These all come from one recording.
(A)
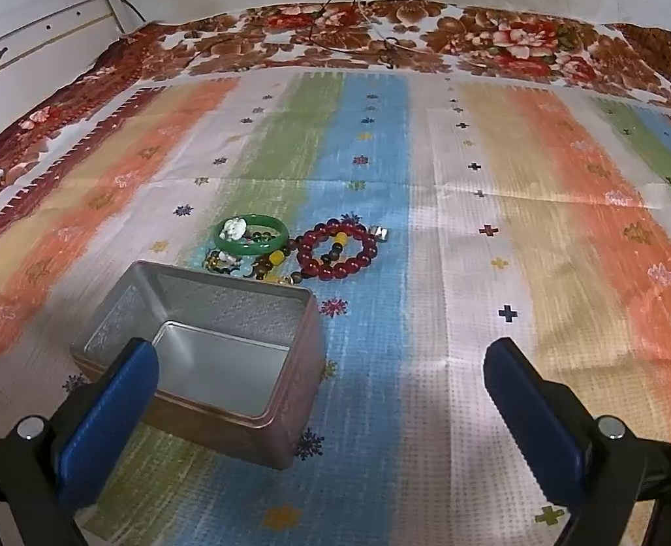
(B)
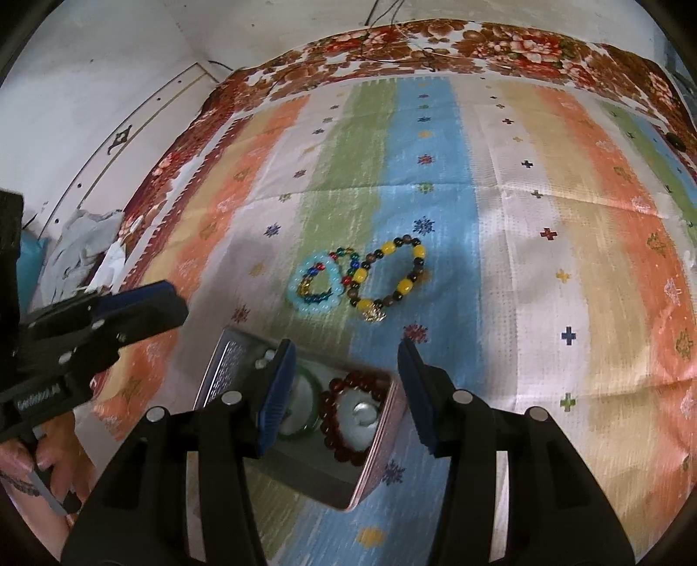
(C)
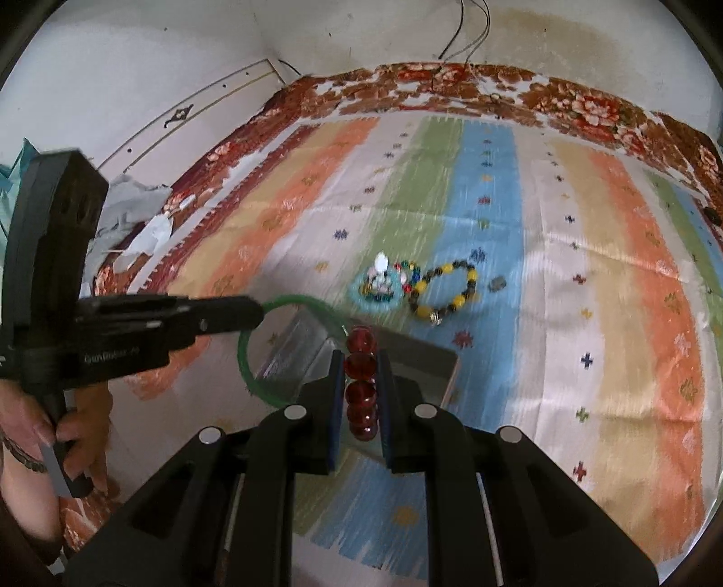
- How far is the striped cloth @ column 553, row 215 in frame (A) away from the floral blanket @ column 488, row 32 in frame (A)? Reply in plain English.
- I'd say 72.2 cm.
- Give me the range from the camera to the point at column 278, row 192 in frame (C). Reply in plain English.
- I'd estimate 51.3 cm.
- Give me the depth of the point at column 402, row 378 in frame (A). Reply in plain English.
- Roughly 26.9 cm.
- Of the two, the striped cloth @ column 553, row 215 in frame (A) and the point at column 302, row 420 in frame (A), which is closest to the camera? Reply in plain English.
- The point at column 302, row 420 in frame (A) is in front.
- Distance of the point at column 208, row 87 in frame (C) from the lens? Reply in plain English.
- Roughly 77.1 cm from the viewpoint.
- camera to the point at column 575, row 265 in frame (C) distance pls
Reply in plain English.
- Its depth is about 28.3 cm.
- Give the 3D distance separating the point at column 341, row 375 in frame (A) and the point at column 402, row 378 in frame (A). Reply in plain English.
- It's about 4.2 cm.
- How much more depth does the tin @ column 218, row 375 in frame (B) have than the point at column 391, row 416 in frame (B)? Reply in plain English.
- That's about 4.7 cm.
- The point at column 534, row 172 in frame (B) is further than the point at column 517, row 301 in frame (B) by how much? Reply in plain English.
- by 6.1 cm
